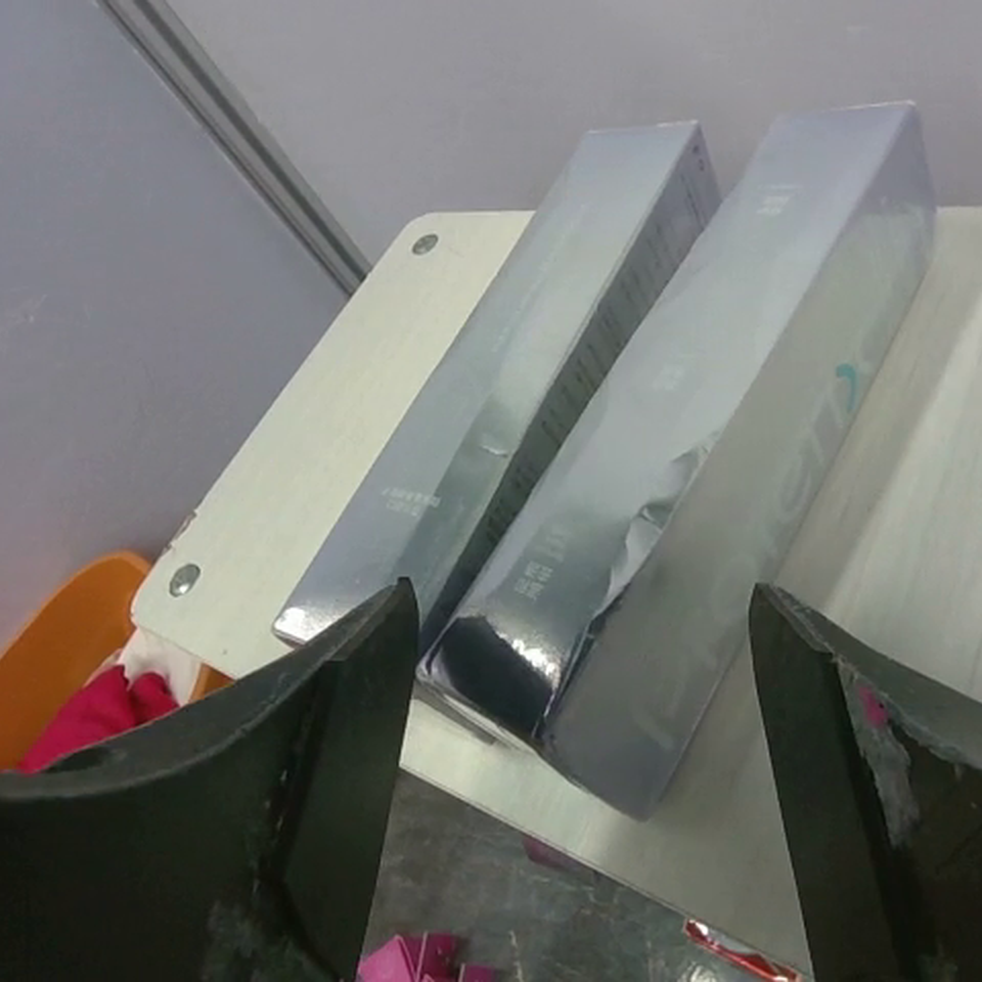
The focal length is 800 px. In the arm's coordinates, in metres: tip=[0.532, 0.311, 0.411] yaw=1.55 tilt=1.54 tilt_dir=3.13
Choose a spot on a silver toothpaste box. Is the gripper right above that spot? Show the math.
Silver toothpaste box: at (590, 645)
Going straight down, the gripper lands at: (583, 604)
Error right in the picture ≈ 0.003 m
Error up in the picture ≈ -0.011 m
Picture right, in the arm's axes = (cos(yaw), sin(yaw)) = (cos(1.55), sin(1.55)) = (0.021, 1.000)
Picture up, in the arm's axes = (-sin(yaw), cos(yaw)) = (-1.000, 0.021)
Move = error right × picture right + error up × picture up = 0.003 × (0.021, 1.000) + (-0.011) × (-1.000, 0.021) = (0.011, 0.003) m
Target = tip + move = (0.532, 0.311) + (0.011, 0.003) = (0.543, 0.314) m
Distance to move = √(0.011² + 0.003²) = 0.011 m
Lined up (within 0.02 m)? 0.011 < 0.02, so yes
